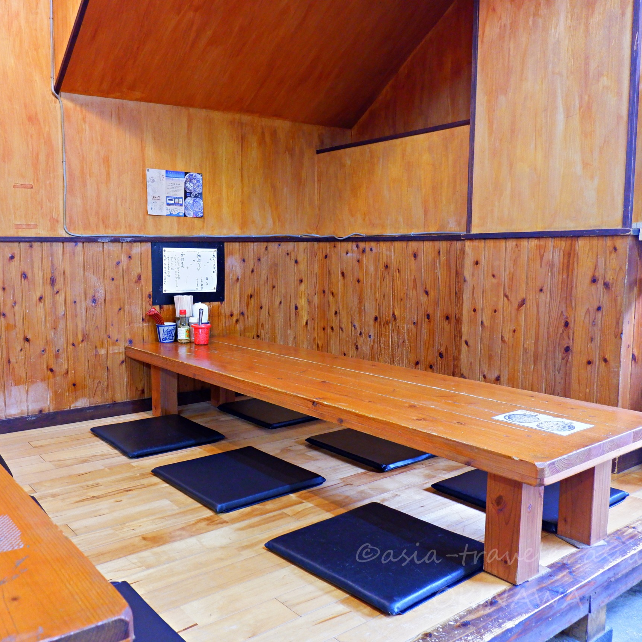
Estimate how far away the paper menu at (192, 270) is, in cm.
303.6
